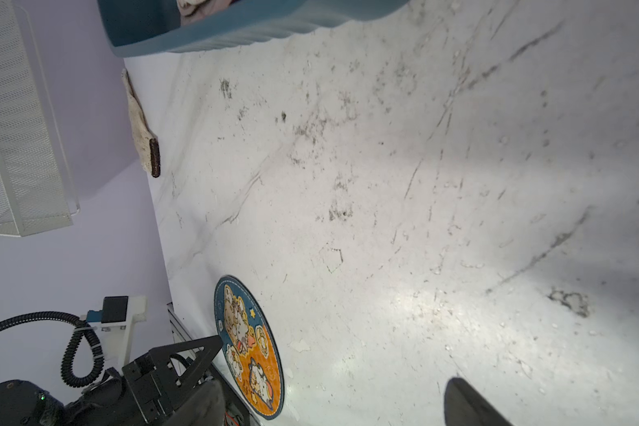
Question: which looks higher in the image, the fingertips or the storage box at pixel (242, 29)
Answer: the storage box at pixel (242, 29)

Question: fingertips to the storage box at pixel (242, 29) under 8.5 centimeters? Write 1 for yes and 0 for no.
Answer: 0

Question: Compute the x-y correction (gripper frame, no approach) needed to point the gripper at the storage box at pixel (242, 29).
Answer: left: 3.8 centimeters; up: 11.0 centimeters

